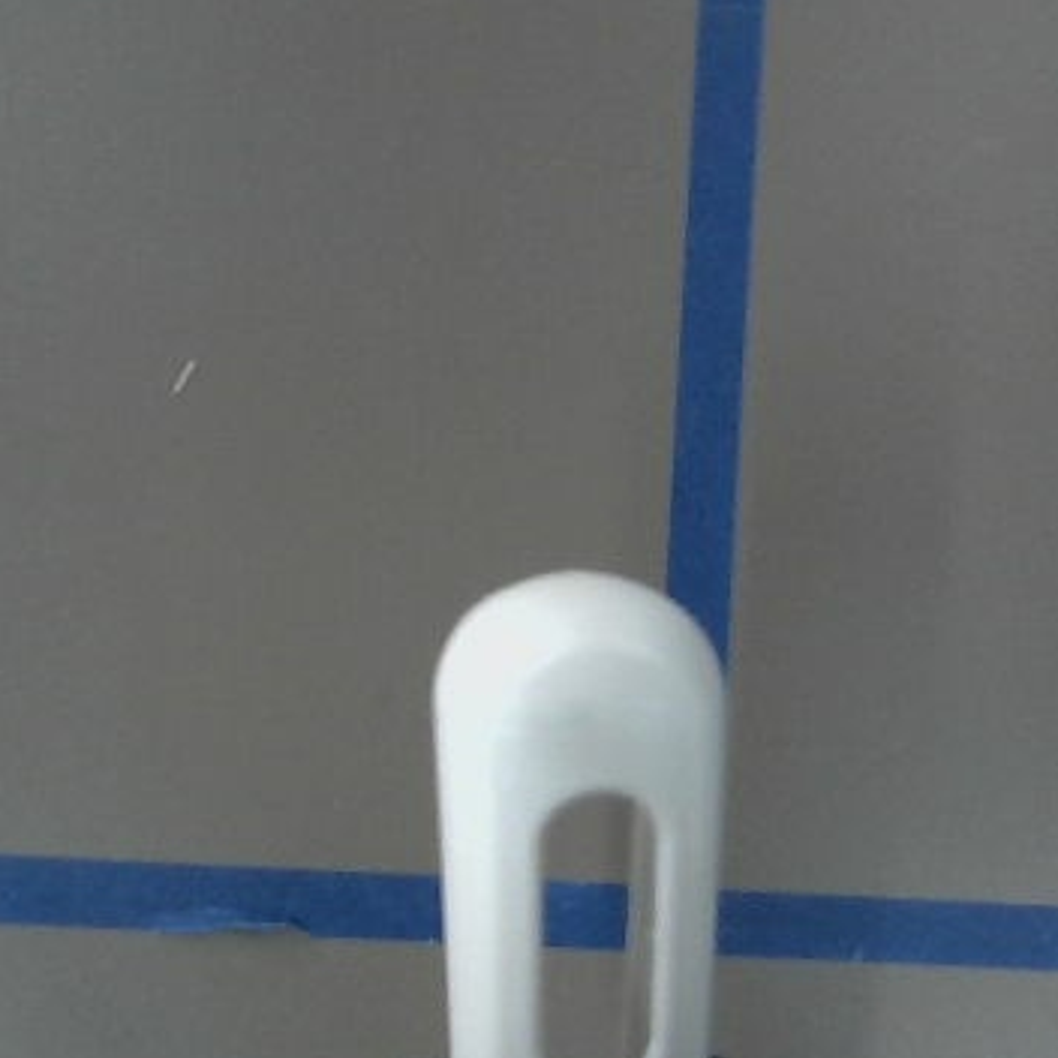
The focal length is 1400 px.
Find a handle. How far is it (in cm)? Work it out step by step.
Position in the image: (578, 683)
Edge pixels: (449, 969), (710, 969)
Span in pixels = 710 − 449 = 261 px
Physical span ≈ 2.5 cm
Distance = focal length × physical span / span in pixels = 1400 × 2.5 / 261 = 13.4 cm
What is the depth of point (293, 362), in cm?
19.9
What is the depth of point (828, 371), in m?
0.205
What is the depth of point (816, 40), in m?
0.204
